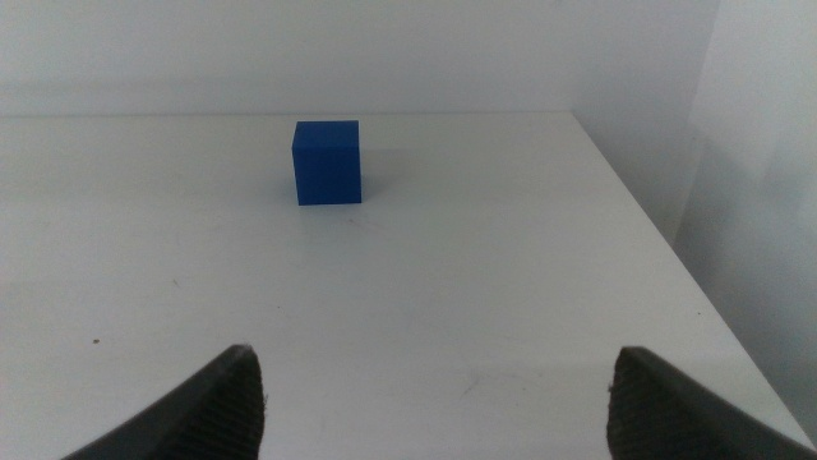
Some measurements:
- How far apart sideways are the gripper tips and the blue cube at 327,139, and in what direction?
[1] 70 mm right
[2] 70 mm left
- [2] 70 mm left
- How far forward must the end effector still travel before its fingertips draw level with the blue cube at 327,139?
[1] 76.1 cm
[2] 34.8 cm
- [2] 34.8 cm
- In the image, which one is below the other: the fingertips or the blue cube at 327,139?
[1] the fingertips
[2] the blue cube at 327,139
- [1] the fingertips
